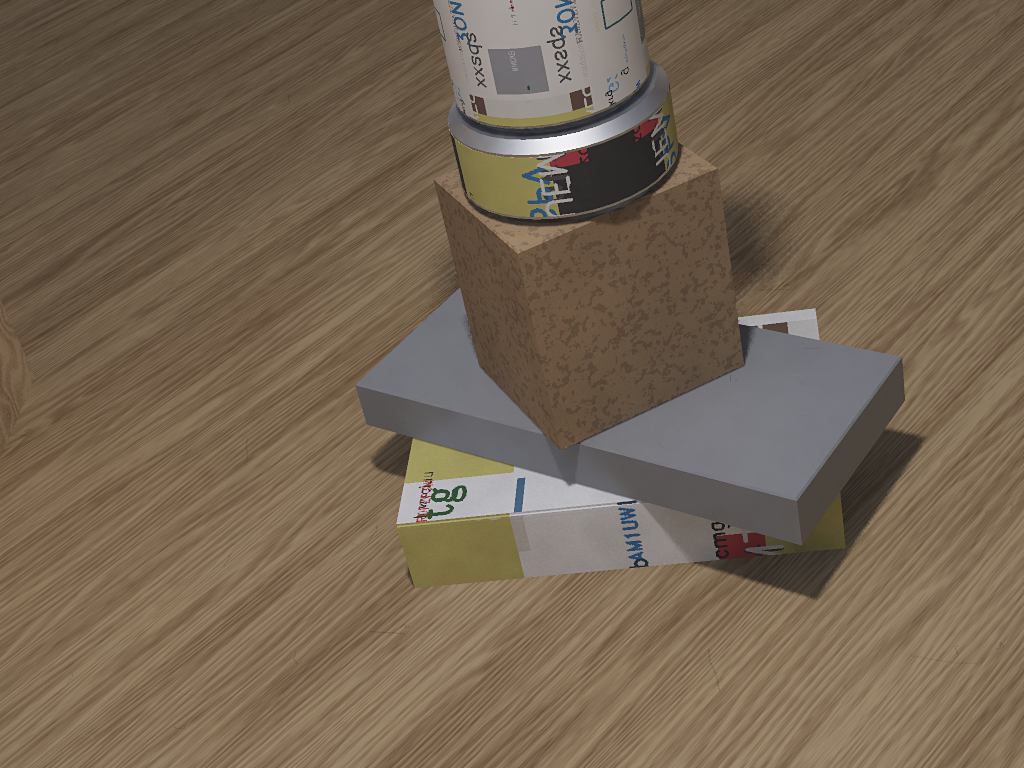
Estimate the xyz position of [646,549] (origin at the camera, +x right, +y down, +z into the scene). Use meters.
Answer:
(0.055, 0.067, 0.676)

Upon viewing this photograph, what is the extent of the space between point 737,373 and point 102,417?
34.7 cm

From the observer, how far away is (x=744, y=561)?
673 millimetres

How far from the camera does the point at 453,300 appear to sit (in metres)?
0.766

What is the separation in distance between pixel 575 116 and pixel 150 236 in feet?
1.556

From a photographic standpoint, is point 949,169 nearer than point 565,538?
No

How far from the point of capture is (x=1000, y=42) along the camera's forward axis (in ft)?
3.270

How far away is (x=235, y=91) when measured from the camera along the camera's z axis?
3.784ft

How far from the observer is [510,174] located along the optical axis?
605mm

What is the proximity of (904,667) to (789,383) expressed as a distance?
0.403 feet

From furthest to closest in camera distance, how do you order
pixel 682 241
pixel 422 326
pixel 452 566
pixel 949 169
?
pixel 949 169
pixel 422 326
pixel 452 566
pixel 682 241

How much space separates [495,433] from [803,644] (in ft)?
0.501

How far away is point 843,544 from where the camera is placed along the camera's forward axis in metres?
0.667

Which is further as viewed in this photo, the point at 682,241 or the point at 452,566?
the point at 452,566

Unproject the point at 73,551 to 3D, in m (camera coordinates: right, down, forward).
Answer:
(-0.201, 0.077, 0.763)

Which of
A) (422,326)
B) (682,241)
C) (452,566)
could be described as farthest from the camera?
(422,326)

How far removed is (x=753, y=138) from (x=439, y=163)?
0.623ft

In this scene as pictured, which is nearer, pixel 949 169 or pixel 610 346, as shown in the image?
pixel 610 346

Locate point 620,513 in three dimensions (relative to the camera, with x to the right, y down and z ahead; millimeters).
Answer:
(43, 52, 666)

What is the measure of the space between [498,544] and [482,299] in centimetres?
10.0

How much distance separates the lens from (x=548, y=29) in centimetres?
57.3

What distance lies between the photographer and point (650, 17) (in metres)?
1.122

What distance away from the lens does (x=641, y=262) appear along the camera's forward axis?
0.633 meters
